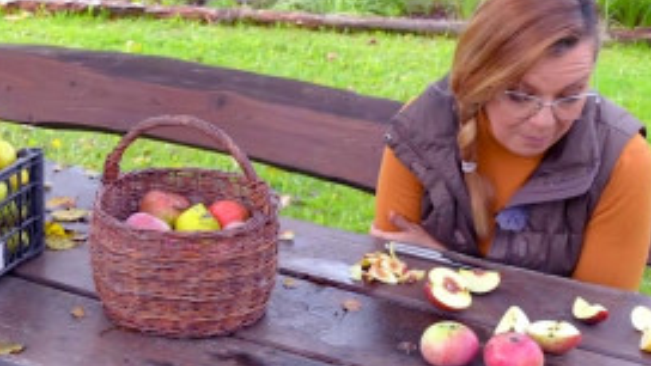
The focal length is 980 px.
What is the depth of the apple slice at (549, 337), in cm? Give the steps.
Edge pixels: (525, 332), (580, 332)
Real size ~ 10.2 cm
Size in pixels = 580 - 525 = 55 px
Depth = focal length * real size / size in pixels = 980 * 10.2 / 55 = 181.7 cm
